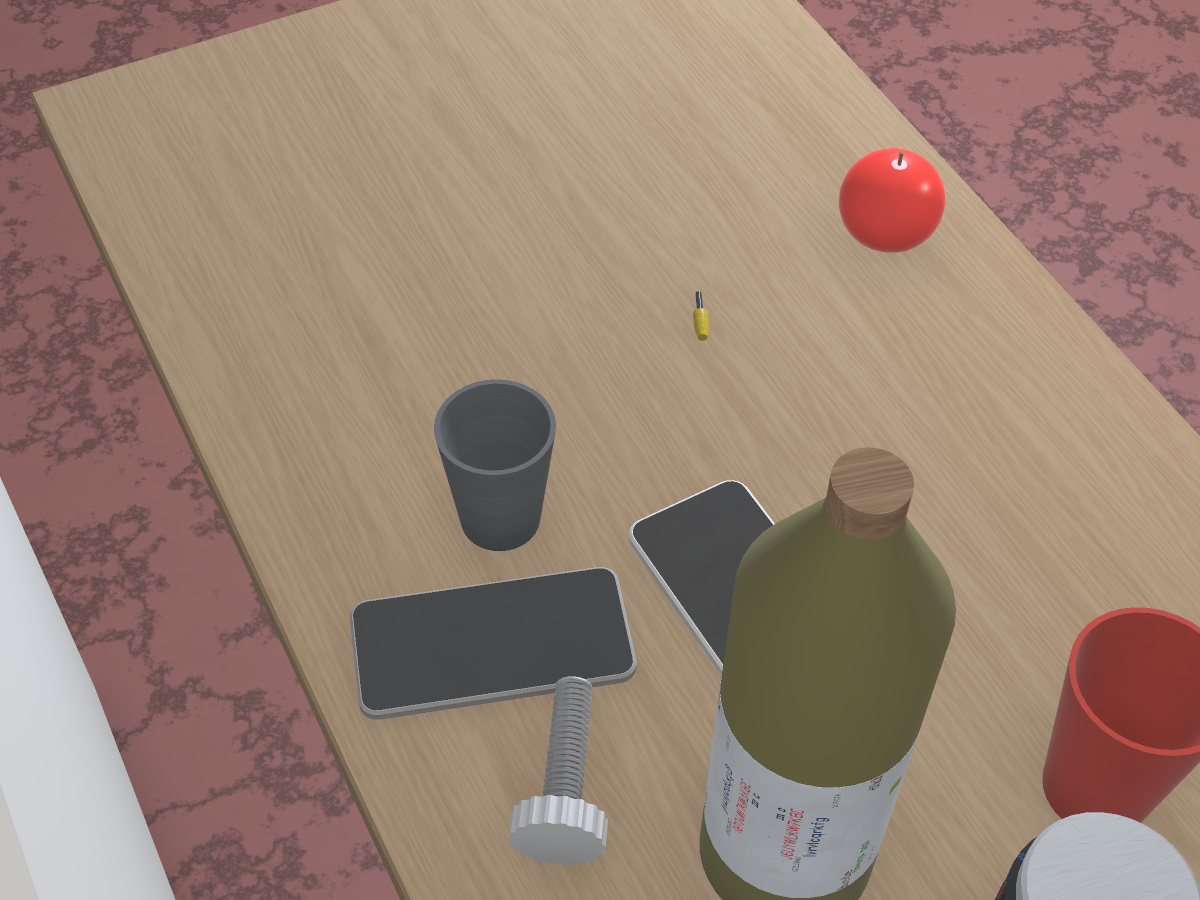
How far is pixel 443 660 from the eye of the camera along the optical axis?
0.909m

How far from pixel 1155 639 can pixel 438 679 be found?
36.7 centimetres

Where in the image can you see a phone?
(489,642)

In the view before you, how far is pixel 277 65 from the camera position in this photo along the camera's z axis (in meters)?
1.218

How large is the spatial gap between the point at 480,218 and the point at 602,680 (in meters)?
0.364

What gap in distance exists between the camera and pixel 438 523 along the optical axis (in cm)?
97.4

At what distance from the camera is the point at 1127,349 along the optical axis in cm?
207.8

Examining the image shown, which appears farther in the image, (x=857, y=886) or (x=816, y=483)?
(x=816, y=483)

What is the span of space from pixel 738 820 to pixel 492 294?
1.436ft

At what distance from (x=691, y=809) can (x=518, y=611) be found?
146 millimetres

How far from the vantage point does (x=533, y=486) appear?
3.005 feet

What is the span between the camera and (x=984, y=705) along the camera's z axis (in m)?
0.906

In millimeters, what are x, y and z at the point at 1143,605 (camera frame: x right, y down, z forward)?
(304, 87, 946)

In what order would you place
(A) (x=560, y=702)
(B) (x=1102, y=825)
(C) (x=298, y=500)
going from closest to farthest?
(B) (x=1102, y=825)
(A) (x=560, y=702)
(C) (x=298, y=500)

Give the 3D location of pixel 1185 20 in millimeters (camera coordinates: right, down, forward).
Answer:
(856, -628, 2470)

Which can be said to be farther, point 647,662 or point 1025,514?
point 1025,514

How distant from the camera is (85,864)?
68.9 centimetres

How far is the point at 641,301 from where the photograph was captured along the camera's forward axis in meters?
1.082
